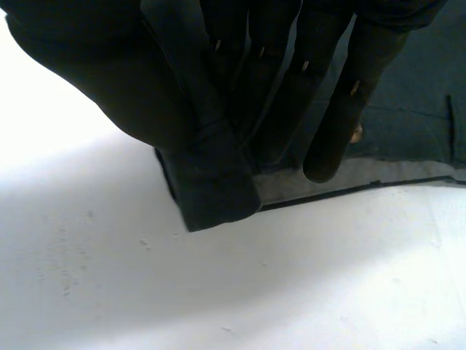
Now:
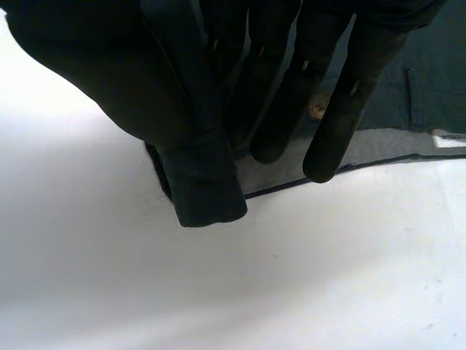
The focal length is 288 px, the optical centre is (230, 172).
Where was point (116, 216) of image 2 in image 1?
[24, 296]
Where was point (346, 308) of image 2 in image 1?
out of view
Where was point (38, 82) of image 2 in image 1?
out of view
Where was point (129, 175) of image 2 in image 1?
[45, 241]
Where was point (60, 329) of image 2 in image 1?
out of view
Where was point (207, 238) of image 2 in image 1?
[143, 313]
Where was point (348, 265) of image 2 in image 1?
[323, 332]
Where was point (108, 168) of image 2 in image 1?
[16, 233]
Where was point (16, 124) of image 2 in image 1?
out of view
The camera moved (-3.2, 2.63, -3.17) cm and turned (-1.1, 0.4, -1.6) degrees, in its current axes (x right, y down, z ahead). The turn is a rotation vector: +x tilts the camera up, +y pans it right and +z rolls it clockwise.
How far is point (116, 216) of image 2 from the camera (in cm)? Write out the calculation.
Match in image 1: (24, 296)
Lens distortion: small
With the camera's turn undone = (24, 296) rotated by (1.1, -0.4, 1.6) degrees = (19, 284)
Shift in x = 19 - 116 = -97 px
Pixels from centre = 19 - 230 = -211 px
Depth = (focal length · move right - pixels from centre · move ahead) / shift = (288 · (-3.2) - (-211) · (-3.17)) / (-97) = (-921.6 - 668.87) / (-97) = -1590.47 / (-97) = 16.4 cm
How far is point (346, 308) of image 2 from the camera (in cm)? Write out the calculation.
Match in image 1: out of view, so can't triangulate
Depth ≈ 19.0 cm
